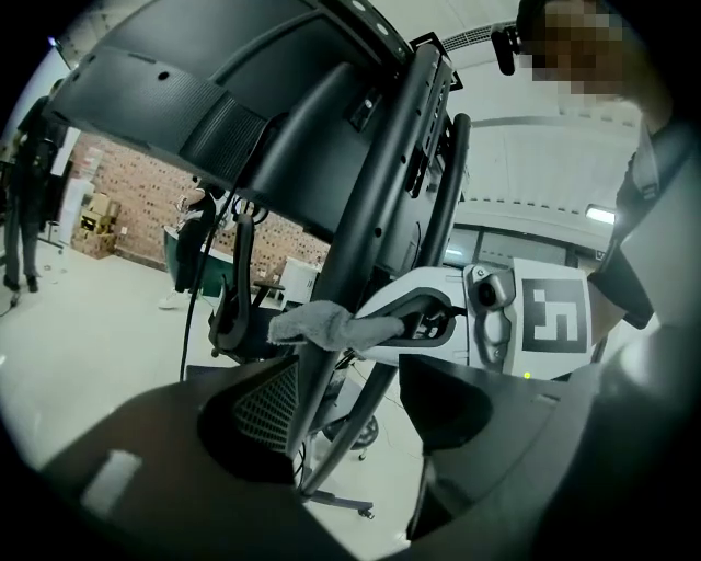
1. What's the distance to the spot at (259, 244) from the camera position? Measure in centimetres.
263.6 centimetres
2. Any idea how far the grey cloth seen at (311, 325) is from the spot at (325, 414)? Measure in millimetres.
361 millimetres
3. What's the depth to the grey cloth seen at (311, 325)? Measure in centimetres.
12.4 centimetres
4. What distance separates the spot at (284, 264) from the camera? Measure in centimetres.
302.0 centimetres
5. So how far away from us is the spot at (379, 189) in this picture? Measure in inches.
6.0 inches
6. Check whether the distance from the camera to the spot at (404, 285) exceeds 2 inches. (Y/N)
Y
